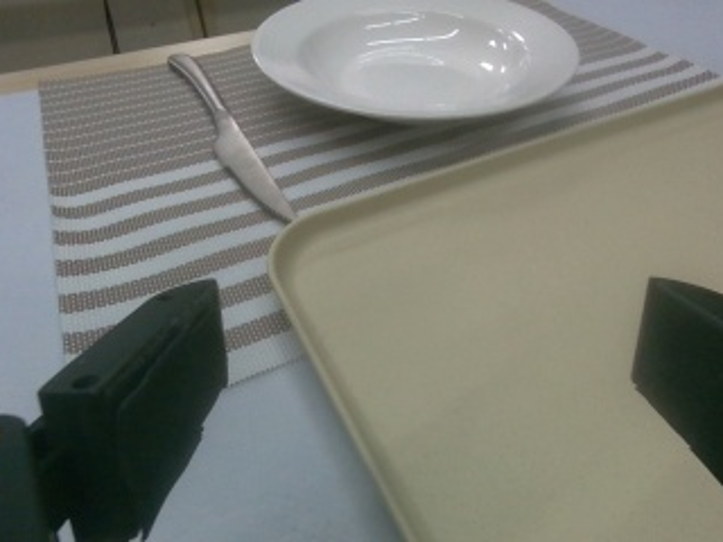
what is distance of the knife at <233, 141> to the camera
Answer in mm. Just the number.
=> 292
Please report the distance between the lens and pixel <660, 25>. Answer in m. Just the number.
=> 0.439
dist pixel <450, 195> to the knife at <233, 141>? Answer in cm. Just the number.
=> 13.3
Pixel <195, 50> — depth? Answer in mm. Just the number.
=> 398
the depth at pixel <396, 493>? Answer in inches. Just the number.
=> 6.0
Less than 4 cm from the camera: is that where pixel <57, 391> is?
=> No
